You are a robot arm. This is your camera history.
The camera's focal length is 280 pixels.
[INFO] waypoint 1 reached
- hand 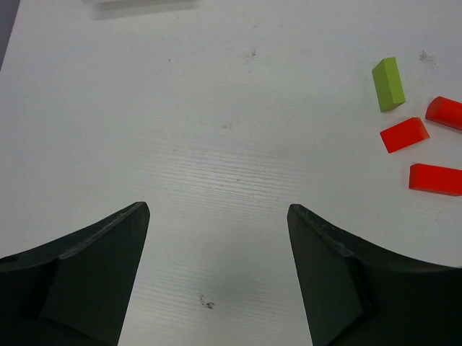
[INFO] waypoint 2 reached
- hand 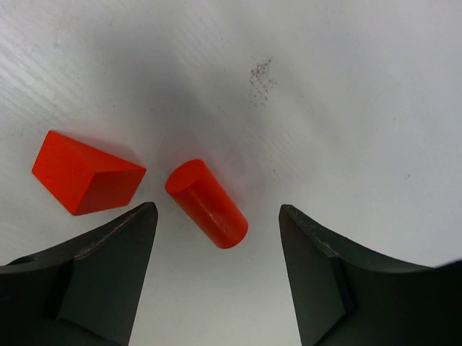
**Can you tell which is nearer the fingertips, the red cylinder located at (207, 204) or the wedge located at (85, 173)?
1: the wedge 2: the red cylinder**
2

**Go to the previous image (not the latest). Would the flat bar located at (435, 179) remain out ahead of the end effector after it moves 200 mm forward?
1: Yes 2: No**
2

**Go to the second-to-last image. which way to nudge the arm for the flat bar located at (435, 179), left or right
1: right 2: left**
1

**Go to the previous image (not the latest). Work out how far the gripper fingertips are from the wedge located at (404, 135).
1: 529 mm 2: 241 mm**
2

